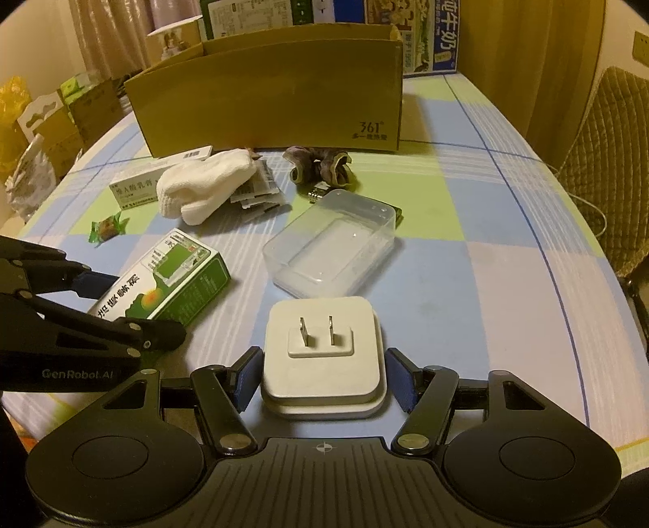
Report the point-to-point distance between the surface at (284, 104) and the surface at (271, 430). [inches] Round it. 12
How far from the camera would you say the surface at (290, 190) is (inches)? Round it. 11
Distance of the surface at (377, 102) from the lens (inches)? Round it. 11
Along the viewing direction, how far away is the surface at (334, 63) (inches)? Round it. 10
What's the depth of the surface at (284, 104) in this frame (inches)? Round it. 11
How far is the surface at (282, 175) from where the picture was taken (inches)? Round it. 12
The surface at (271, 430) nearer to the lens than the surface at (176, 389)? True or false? False
